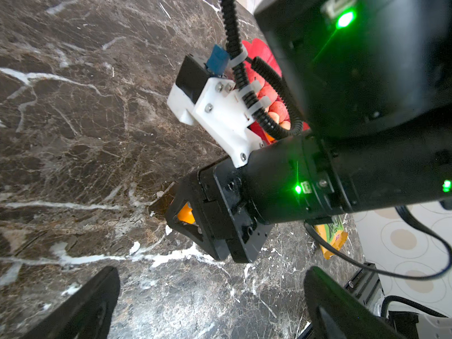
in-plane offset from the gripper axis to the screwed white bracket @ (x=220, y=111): right by 0.8 centimetres, up by 5.7 centimetres
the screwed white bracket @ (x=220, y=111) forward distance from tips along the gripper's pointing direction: 9.8 centimetres
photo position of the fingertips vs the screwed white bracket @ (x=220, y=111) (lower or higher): lower
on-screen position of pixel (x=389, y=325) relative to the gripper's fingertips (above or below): below
